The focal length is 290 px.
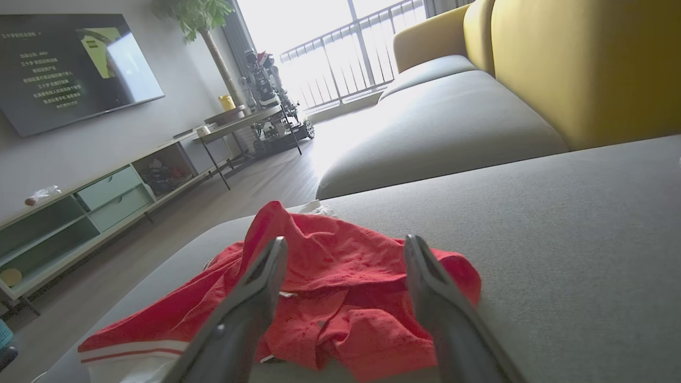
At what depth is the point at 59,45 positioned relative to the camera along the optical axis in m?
1.78

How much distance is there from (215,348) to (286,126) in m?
2.96

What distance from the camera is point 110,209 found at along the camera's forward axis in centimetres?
178.9

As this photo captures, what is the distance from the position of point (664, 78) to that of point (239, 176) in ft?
8.15

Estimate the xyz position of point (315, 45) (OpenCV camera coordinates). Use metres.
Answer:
(-0.279, -1.683, 3.368)

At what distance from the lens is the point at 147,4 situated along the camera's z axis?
241.9 centimetres

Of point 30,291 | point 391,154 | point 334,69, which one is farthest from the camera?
point 334,69

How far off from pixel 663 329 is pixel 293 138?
8.537 ft

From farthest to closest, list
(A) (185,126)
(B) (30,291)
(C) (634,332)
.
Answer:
(A) (185,126), (B) (30,291), (C) (634,332)

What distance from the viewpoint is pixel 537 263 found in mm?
239

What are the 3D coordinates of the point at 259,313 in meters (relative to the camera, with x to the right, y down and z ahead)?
(-0.023, 0.035, 0.084)

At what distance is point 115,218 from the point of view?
1.80 meters

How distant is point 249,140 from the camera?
3.06 meters

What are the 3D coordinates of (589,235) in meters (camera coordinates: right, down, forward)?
(0.214, 0.038, 0.244)

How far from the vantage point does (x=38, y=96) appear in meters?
1.66

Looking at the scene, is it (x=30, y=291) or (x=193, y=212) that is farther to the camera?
(x=193, y=212)

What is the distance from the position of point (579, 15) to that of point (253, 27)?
3.63m

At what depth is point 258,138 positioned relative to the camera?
9.548 ft

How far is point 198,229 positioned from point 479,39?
1.86 meters

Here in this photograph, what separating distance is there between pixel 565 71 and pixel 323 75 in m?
3.23

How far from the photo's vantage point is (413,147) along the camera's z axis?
68.3 centimetres

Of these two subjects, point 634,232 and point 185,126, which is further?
point 185,126

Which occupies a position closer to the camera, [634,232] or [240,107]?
[634,232]
